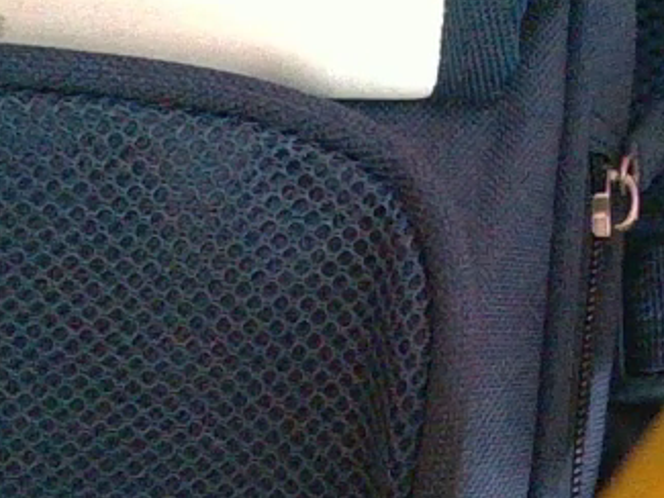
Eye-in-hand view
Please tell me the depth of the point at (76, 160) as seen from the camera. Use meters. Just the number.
0.106
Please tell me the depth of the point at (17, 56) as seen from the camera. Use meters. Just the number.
0.107
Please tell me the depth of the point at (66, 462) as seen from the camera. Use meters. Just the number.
0.106
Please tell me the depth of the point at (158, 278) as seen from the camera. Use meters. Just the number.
0.106
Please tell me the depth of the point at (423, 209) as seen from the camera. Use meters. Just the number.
0.101
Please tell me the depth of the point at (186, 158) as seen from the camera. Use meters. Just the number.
0.106
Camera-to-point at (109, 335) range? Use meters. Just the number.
0.106
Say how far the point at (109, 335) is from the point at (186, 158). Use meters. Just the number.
0.025
